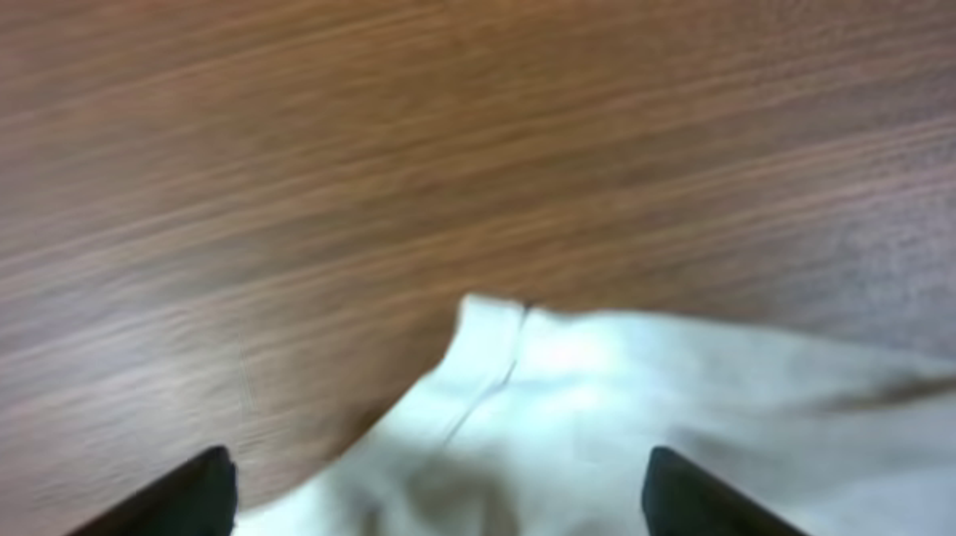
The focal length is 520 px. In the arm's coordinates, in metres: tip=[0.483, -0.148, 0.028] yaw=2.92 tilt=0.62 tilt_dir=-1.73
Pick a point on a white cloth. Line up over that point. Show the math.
White cloth: pixel (484, 485)
Spot straight below the gripper: (446, 447)
Gap right in the image ≈ 0.009 m
Gap up in the image ≈ -0.009 m
Image right, in the arm's axes = (cos(yaw), sin(yaw)) = (cos(2.92), sin(2.92)) = (-0.976, 0.220)
Image up, in the arm's axes = (-sin(yaw), cos(yaw)) = (-0.220, -0.976)
Move = gap right × image right + gap up × image up = 0.009 × (-0.976, 0.220) + (-0.009) × (-0.220, -0.976) = (-0.007, 0.011) m
Goal = tip + move = (0.483, -0.148) + (-0.007, 0.011) = (0.476, -0.137) m
Distance to move = √((-0.007)² + 0.011²) = 0.013 m
Lined up already (within 0.02 m)? 0.013 < 0.02, so yes
